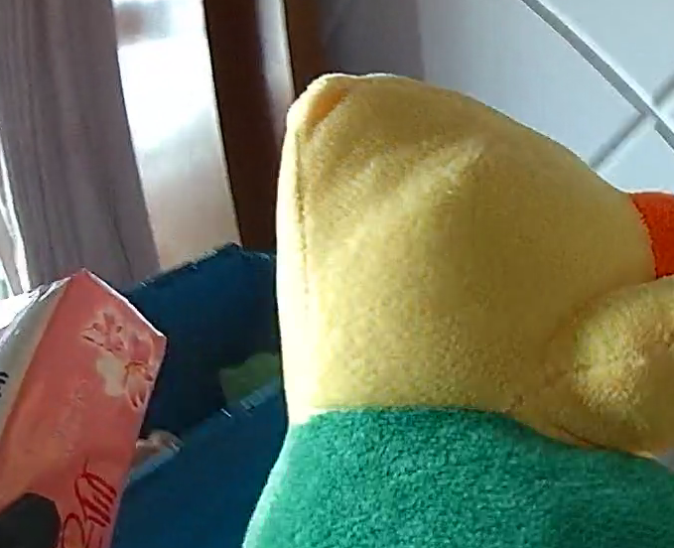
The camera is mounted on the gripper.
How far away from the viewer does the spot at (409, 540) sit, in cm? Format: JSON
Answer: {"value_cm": 7.3}
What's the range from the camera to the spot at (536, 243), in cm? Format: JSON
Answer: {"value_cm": 8.7}
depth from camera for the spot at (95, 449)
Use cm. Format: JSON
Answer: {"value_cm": 19.1}
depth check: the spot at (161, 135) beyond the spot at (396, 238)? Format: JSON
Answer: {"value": true}
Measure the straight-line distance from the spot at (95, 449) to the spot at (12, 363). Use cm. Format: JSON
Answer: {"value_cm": 4.1}
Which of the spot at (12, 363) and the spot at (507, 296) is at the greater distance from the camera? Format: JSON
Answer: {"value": "spot at (12, 363)"}
